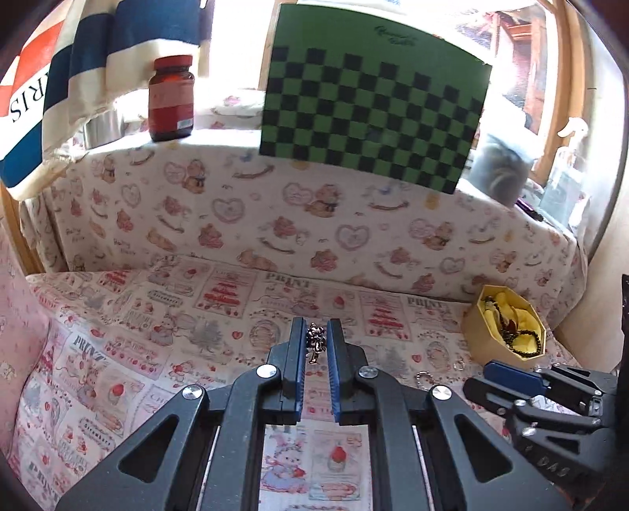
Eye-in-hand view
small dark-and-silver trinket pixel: (315, 343)
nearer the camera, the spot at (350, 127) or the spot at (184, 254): the spot at (350, 127)
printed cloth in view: yes
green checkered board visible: yes
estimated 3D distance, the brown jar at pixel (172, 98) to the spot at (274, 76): 135 mm
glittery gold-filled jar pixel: can't see any glittery gold-filled jar
